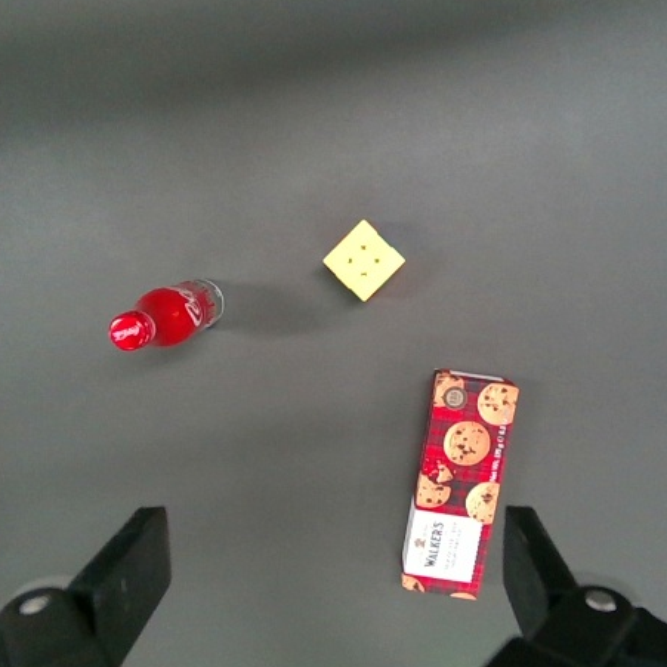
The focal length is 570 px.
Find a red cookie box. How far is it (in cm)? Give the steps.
Location: (453, 512)
Opposite edges: (439, 592), (478, 374)
Size in the image = sqrt((478 - 439)**2 + (592 - 374)**2) = 221 px
Real size ~ 24.2 cm
Depth = focal length * real size / size in the image = 570 * 24.2 / 221 = 62.4 cm
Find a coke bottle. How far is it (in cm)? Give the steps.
Location: (170, 314)
Opposite edges: (158, 288), (173, 344)
Size in the image = sqrt((173 - 158)**2 + (344 - 288)**2) = 58 px
Real size ~ 5.1 cm
Depth = focal length * real size / size in the image = 570 * 5.1 / 58 = 50.1 cm
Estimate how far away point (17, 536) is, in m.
0.64
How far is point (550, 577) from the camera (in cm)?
10.5
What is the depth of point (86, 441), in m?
0.63
